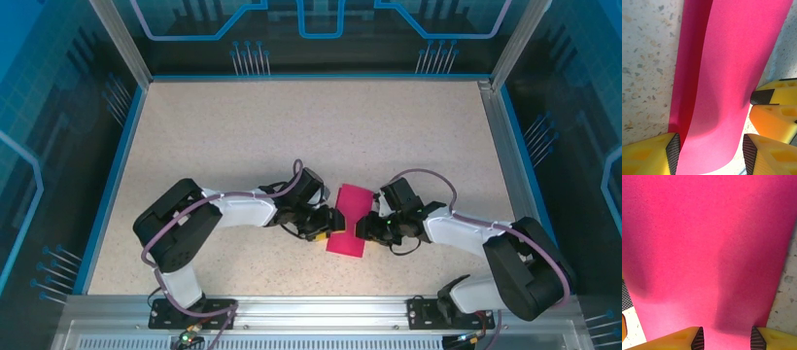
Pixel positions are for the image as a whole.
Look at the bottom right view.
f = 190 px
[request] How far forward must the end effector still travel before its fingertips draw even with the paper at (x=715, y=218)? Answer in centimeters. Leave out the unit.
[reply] 1.4
